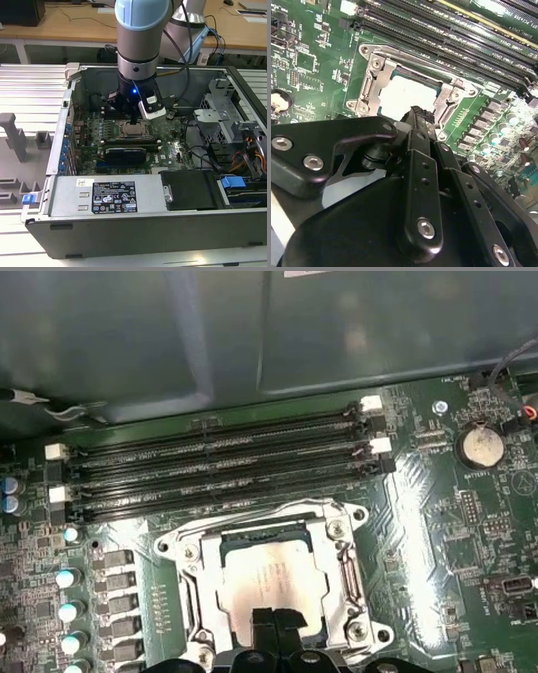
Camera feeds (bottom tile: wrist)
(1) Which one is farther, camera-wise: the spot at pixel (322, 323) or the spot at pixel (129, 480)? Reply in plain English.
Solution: It would be the spot at pixel (129, 480).
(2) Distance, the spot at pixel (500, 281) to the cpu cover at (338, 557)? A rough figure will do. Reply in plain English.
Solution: Around 13 centimeters, point to point.
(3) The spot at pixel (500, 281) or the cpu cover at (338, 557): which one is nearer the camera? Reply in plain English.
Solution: That would be the spot at pixel (500, 281).
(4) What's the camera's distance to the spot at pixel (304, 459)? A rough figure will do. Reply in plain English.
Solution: Estimated at 22 centimeters.
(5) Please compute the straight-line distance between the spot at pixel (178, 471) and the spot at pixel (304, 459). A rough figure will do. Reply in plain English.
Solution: ~6 centimeters
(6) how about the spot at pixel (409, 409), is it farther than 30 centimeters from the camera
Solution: no
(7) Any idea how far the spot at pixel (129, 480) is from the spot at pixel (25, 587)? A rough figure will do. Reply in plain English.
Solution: About 7 centimeters, straight-line.
